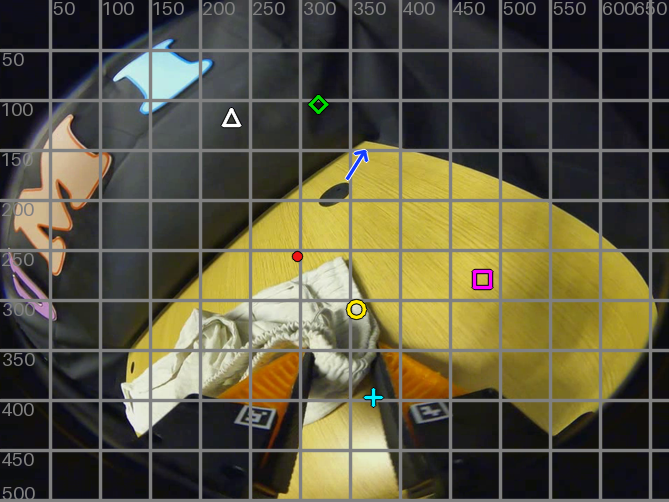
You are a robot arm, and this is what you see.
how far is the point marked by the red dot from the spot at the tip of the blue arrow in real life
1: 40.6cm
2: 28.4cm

2

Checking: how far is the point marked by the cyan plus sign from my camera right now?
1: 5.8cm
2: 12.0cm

2

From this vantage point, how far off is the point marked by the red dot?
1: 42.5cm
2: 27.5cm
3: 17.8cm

2

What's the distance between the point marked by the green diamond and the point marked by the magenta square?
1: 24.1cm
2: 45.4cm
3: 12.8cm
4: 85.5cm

2

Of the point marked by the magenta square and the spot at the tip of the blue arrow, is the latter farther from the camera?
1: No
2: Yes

2

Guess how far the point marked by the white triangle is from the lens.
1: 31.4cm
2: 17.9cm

1

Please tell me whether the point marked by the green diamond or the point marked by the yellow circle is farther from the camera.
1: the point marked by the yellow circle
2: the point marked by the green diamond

2

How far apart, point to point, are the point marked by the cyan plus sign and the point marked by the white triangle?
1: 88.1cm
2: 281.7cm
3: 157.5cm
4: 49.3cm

4

